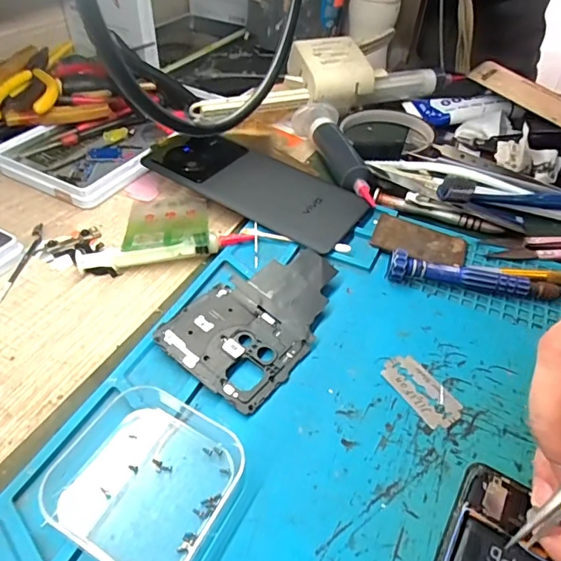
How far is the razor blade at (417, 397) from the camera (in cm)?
23.3
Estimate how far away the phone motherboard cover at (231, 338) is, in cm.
25.7
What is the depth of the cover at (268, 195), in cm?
34.4
